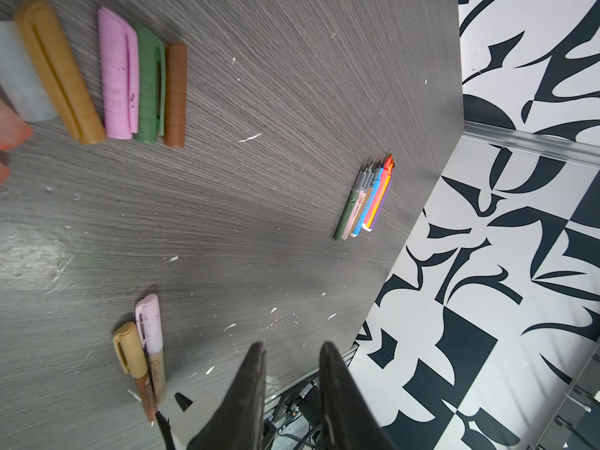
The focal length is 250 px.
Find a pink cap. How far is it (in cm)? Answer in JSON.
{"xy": [118, 36], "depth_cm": 12.7}
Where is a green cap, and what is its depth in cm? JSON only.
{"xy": [150, 128], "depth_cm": 15.3}
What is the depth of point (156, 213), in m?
0.188
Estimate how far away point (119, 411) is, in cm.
23.9
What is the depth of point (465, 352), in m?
0.675
